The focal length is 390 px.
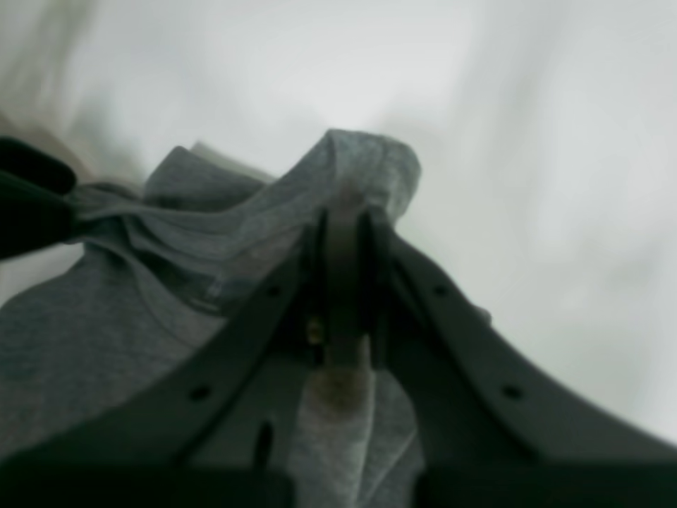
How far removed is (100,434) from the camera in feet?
0.167

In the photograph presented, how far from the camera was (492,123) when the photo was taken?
220 millimetres

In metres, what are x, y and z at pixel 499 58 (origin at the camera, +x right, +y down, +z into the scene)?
(0.097, -0.118, 0.227)

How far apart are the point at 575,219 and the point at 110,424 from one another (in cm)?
22.0

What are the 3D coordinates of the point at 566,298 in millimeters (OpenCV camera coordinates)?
(118, 23, 194)

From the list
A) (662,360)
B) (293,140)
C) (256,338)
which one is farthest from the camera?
(293,140)

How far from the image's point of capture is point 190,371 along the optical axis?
0.064m

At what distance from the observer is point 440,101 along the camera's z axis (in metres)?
0.229

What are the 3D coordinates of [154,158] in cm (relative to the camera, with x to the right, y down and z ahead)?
(-12.2, -6.4, 26.4)

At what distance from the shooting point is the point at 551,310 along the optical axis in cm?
19.4

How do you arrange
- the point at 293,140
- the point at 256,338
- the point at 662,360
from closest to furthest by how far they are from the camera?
1. the point at 256,338
2. the point at 662,360
3. the point at 293,140

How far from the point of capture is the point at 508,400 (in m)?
0.054

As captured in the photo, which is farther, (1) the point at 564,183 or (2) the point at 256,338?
(1) the point at 564,183

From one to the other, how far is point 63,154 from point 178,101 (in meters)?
0.091

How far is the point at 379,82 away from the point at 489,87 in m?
0.066

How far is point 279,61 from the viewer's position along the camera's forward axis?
0.260 metres

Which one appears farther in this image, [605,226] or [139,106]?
[139,106]

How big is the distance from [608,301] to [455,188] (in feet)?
0.321

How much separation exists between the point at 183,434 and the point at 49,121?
12.92 inches

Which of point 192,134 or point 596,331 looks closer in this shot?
point 596,331

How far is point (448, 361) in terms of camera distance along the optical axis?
0.065m

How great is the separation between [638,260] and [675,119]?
8.2 centimetres

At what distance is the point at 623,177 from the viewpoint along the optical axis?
0.199 meters
